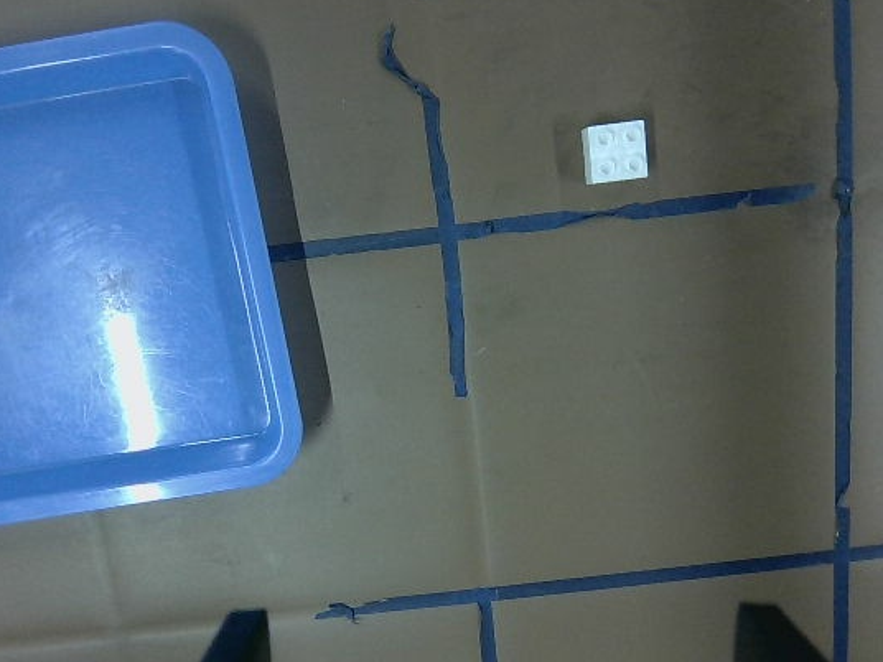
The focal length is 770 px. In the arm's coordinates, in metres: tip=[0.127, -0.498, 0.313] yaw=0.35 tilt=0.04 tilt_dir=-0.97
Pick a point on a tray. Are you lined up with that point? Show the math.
Tray: pixel (74, 264)
Spot straight below the gripper: (457, 365)
Offset right in the image ≈ -0.227 m
Offset up in the image ≈ 0.069 m
Image right, in the arm's axes = (cos(yaw), sin(yaw)) = (cos(0.35), sin(0.35)) = (0.939, 0.343)
Image up, in the arm's axes = (-sin(yaw), cos(yaw)) = (-0.343, 0.939)
Move = offset right × image right + offset up × image up = -0.227 × (0.939, 0.343) + 0.069 × (-0.343, 0.939) = (-0.237, -0.013) m
New position = tip + move = (0.127, -0.498) + (-0.237, -0.013) = (-0.110, -0.511) m
Distance to move = √((-0.237)² + (-0.013)²) = 0.237 m
Lined up (within 0.02 m)? 0.237 ≥ 0.02, so no
